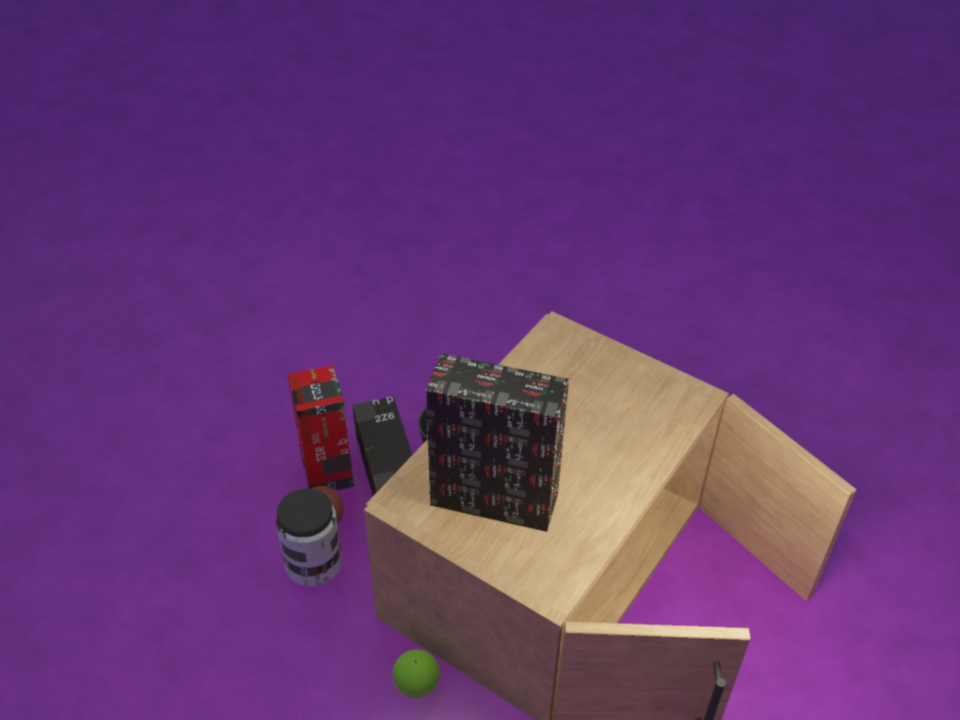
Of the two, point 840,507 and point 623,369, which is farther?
point 623,369

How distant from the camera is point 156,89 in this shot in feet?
8.136

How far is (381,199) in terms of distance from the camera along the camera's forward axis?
2.205 meters

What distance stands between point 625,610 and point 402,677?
0.329 metres

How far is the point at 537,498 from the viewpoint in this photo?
1.298 metres

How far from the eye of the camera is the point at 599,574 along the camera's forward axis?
1.310 metres

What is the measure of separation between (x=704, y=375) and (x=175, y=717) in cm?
99.5

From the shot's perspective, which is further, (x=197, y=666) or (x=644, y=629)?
(x=197, y=666)

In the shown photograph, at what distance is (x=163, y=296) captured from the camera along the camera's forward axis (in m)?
2.000

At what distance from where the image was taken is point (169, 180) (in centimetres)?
224.4

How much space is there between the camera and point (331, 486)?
5.524 ft

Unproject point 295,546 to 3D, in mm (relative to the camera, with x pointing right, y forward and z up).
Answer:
(-251, 1501, -254)

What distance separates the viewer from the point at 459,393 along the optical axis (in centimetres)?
121.2

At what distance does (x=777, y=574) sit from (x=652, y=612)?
0.642 feet

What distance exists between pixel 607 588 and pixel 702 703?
0.807 feet

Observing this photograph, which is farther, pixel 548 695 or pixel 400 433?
pixel 400 433

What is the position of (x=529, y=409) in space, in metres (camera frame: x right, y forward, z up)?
(0.054, 1.197, -0.054)

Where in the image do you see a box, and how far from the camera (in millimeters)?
(495, 440), 1244 millimeters
